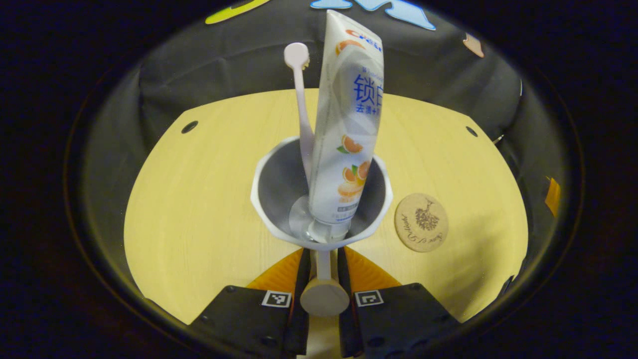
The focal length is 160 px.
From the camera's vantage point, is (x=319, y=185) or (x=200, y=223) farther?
(x=200, y=223)

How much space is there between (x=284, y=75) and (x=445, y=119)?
0.556 metres

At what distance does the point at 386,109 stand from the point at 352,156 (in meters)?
0.374

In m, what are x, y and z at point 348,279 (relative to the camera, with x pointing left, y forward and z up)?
(-0.019, 0.086, -0.071)

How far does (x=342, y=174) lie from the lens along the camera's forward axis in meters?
0.079

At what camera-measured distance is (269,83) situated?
1.366ft

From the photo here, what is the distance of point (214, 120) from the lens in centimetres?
31.4

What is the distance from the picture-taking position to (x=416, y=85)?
365mm

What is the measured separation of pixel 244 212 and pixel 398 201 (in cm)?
21.7

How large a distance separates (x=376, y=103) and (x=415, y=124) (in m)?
0.349

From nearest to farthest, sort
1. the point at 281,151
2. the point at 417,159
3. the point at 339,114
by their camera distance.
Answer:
the point at 339,114, the point at 281,151, the point at 417,159

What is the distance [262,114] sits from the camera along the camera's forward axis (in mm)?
313

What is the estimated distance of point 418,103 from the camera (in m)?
0.388

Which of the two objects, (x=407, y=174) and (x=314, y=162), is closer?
(x=314, y=162)

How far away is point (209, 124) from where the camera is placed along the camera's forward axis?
0.306 meters

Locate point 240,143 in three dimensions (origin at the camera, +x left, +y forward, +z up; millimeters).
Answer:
(146, 261, 84)

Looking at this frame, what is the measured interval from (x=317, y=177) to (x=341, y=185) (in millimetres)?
14

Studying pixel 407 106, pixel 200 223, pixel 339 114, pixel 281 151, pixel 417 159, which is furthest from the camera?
pixel 407 106

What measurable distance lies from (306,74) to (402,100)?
31.5 cm

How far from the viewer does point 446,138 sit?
29.7 centimetres

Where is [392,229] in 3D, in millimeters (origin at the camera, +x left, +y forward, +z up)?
(-97, 189, -69)

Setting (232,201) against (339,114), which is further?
(232,201)

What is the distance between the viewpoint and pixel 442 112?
1.247ft
